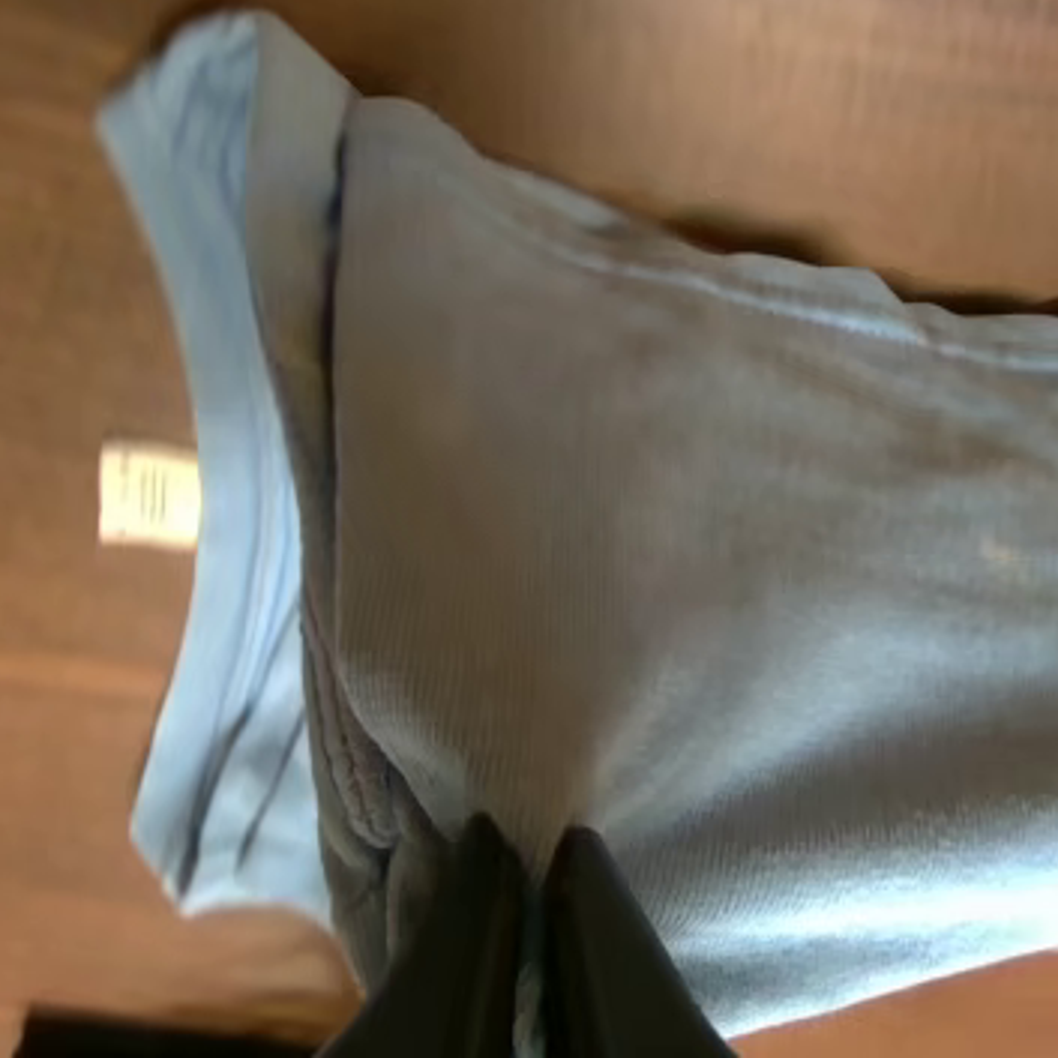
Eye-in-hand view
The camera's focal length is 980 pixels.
Does the small white tag at 151,472 measure wider than 2in across?
=> no
